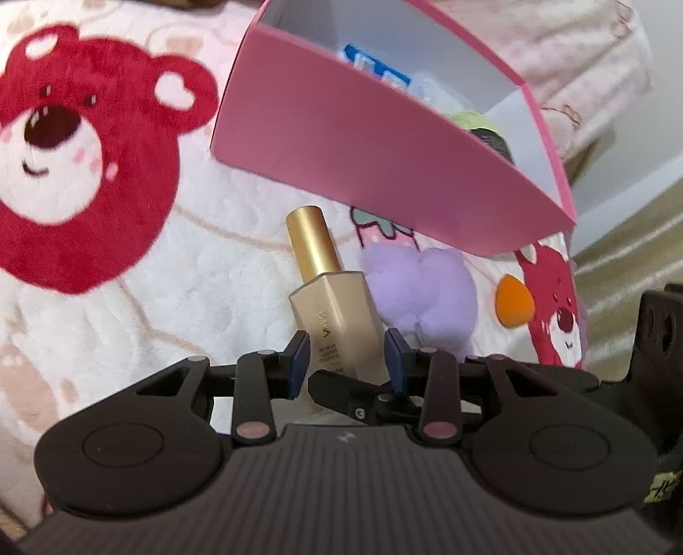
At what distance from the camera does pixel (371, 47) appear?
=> Depth: 0.292 m.
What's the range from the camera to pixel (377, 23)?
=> Its depth is about 0.261 m.
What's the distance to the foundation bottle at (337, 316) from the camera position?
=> 0.163 m from the camera.
